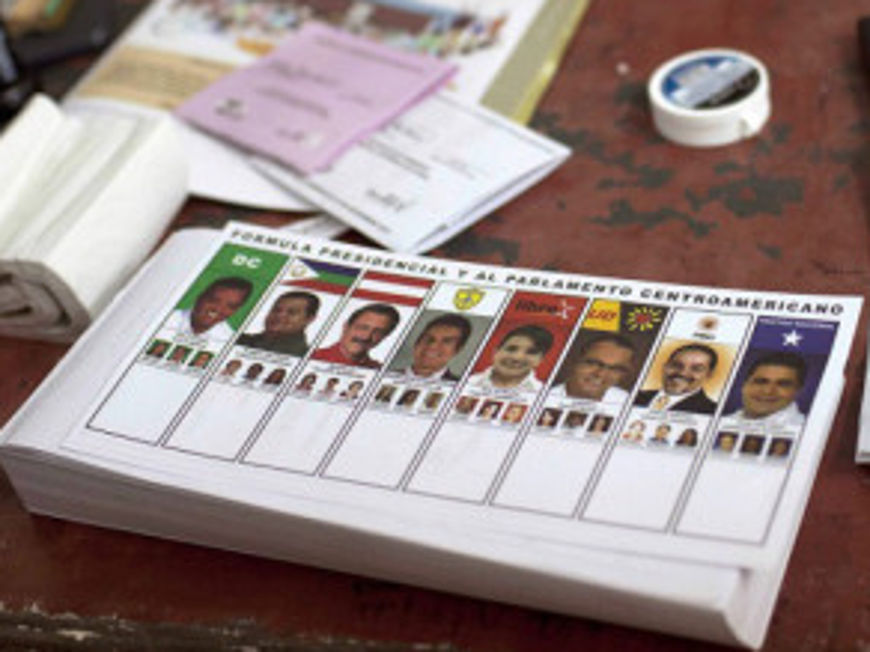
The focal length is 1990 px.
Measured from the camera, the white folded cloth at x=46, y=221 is 75.2 cm away.
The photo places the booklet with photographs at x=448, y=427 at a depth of 65.8 cm.
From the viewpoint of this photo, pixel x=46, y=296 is 74.3 cm away.
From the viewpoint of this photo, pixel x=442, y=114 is 82.8 cm away.
